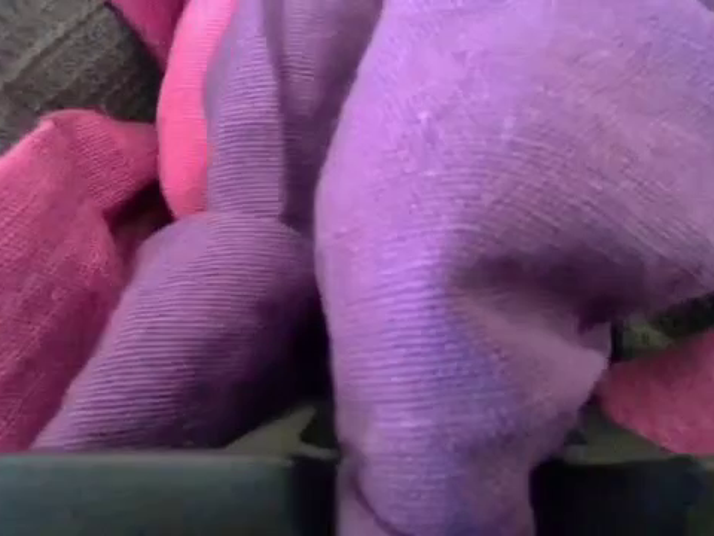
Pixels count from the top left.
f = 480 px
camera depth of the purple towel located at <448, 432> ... 5.2 cm.
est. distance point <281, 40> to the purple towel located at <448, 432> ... 6.9 cm.
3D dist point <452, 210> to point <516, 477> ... 3.1 cm.
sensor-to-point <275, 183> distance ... 8.6 cm.
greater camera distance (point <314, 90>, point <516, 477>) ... Point <314, 90>.
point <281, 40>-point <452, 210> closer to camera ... Point <452, 210>.
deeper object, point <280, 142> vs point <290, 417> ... Point <280, 142>.
